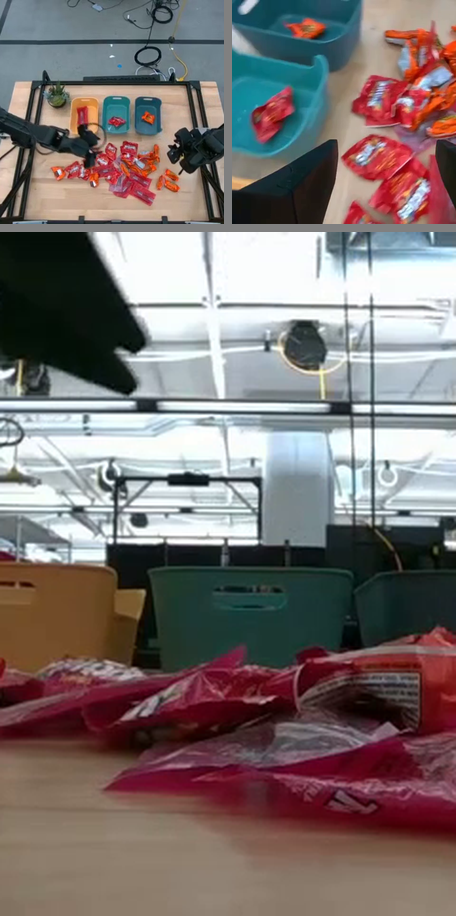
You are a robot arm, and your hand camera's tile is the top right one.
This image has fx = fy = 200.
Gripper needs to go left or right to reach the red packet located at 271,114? For the red packet located at 271,114, it's left.
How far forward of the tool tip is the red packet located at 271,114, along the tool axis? Estimated 6.8 inches.
